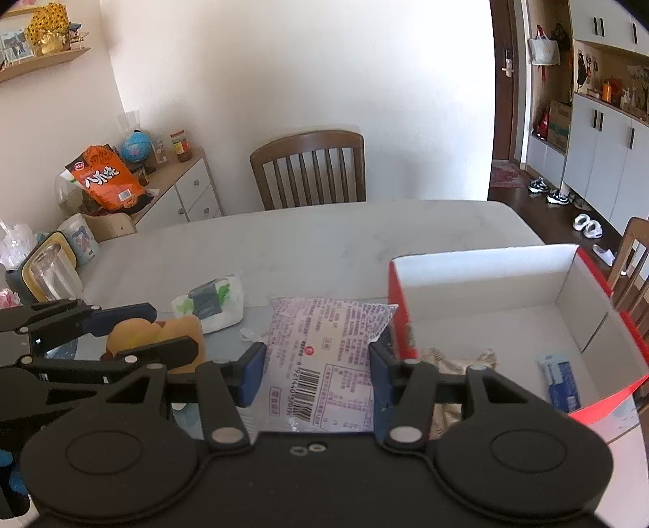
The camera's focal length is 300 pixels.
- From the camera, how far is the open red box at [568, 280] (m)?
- 0.319 m
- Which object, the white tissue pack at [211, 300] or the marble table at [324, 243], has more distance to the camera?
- the marble table
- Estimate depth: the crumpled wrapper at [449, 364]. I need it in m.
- 0.280 m
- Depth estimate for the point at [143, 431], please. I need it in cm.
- 5.2 cm
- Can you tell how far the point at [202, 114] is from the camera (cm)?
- 106.6 cm
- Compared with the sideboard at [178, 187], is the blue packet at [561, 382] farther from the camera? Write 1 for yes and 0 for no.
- 0
